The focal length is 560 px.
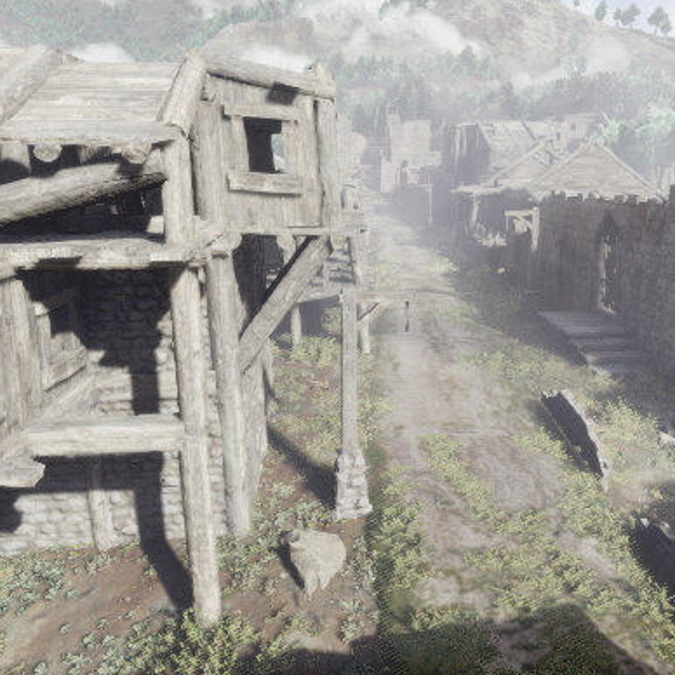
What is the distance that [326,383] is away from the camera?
1782 cm

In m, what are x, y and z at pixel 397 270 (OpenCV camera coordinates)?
(3.81, -4.29, 34.17)

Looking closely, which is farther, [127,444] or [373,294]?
[373,294]

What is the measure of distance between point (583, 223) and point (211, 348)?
1802 cm

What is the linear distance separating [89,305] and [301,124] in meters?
5.13

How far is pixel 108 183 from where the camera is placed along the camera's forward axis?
25.4 feet

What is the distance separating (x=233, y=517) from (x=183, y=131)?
7594 millimetres

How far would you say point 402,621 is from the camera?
9.72 meters

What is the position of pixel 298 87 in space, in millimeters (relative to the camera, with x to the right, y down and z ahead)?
(-672, -4388, 9372)

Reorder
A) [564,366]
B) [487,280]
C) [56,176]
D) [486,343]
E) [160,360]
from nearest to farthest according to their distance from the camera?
[56,176]
[160,360]
[564,366]
[486,343]
[487,280]

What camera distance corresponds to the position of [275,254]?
3150 centimetres

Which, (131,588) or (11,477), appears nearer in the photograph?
(11,477)

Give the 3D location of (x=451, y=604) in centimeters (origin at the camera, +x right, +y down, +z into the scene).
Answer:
(196, 443, 985)

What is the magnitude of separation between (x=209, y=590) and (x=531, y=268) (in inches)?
734

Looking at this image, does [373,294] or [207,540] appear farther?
[373,294]

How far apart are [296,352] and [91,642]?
1093cm

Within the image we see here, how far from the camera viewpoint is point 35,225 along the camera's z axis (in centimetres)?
1014

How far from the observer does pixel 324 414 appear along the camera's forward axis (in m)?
15.8

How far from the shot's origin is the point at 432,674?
29.1 ft

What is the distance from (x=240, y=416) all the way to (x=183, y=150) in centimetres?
543

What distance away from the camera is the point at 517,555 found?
423 inches

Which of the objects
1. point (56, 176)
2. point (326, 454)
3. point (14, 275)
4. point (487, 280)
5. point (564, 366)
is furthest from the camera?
point (487, 280)

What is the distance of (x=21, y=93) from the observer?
319 inches
